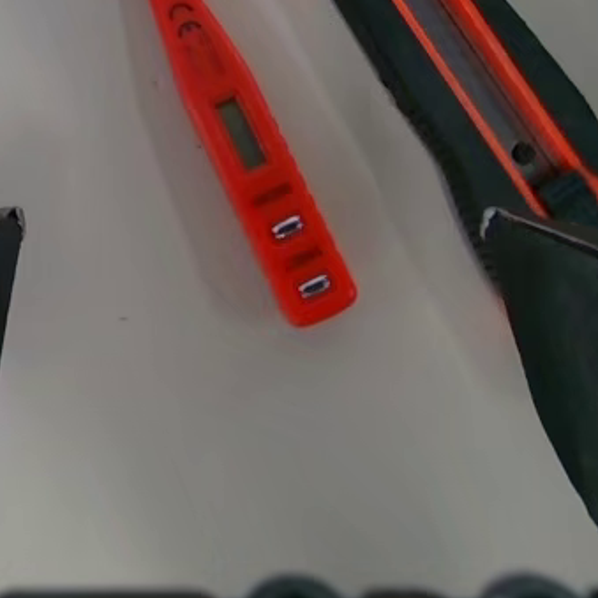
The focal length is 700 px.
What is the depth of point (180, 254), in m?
0.161
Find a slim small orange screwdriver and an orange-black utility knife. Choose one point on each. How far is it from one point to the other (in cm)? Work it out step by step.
Slim small orange screwdriver: at (239, 131), depth ≈ 15.8 cm
Orange-black utility knife: at (515, 140), depth ≈ 15.6 cm
Offset in the image plane ≈ 6.2 cm
Depth offset = 15.8 - 15.6 = 0.2 cm
Straight-line distance = sqrt(offset in the image plane^2 + depth offset^2) = sqrt(6.2^2 + 0.2^2) = 6.2 cm
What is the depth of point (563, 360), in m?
0.082
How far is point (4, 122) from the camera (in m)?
0.163
